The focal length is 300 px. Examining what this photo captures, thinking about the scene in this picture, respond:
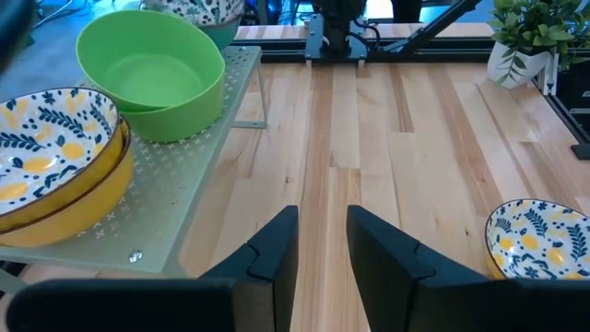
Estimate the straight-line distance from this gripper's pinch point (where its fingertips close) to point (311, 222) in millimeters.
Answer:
266

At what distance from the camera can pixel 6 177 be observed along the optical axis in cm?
21.8

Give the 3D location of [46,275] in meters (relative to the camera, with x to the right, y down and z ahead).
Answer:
(-0.292, 0.124, 0.343)

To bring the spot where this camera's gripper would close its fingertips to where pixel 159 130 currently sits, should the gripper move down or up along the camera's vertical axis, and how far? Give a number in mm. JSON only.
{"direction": "up", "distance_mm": 52}

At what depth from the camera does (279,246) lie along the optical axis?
7.3 cm

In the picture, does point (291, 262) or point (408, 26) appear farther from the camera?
point (408, 26)

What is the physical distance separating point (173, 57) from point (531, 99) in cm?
56.5

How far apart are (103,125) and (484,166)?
452 millimetres

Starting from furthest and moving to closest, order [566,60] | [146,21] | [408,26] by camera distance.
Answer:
[408,26] → [566,60] → [146,21]

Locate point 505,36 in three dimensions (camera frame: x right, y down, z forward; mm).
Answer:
(338, -215, 478)

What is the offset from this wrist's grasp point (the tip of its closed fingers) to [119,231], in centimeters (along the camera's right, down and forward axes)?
(-14.2, 2.8, 11.0)

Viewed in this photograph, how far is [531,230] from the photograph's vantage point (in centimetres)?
32.2

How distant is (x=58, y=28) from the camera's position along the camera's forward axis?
2.718 meters

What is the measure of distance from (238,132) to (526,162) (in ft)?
1.410

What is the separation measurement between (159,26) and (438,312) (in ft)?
1.090

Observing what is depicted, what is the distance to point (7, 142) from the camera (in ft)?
0.726

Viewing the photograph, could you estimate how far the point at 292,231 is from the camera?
84mm

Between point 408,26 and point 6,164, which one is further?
point 408,26

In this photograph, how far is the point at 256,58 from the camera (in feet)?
1.256

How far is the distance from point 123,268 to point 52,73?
9.003ft

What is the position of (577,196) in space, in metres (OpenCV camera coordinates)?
(0.354, 0.035, 0.373)

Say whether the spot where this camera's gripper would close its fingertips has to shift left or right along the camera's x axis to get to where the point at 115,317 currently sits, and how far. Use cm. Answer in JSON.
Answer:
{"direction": "left", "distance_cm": 3.3}

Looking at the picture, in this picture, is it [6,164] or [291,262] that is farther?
[6,164]

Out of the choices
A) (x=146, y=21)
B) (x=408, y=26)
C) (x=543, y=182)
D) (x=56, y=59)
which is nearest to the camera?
(x=146, y=21)

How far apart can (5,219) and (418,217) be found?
1.227ft

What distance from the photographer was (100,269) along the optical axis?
20.5cm

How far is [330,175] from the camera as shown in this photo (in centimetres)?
42.0
